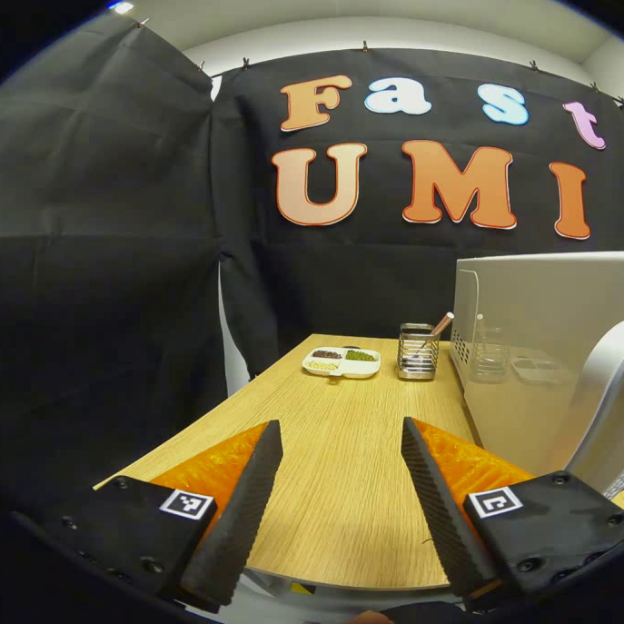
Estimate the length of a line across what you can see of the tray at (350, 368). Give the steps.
Physical size ≈ 16.6 cm
Edge pixels: (303, 359), (380, 365)
Size in pixels = √((380 − 303)² + (365 − 359)²) = 77 px
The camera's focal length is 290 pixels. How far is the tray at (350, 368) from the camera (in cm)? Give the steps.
Depth = focal length × physical size ÷ size in pixels = 290 × 16.6 ÷ 77 = 62.5 cm
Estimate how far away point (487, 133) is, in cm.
72.3
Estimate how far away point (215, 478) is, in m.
0.083
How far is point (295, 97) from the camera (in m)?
0.834
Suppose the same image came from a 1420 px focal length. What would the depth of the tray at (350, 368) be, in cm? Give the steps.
Depth = focal length × physical size ÷ size in pixels = 1420 × 16.6 ÷ 77 = 306.1 cm
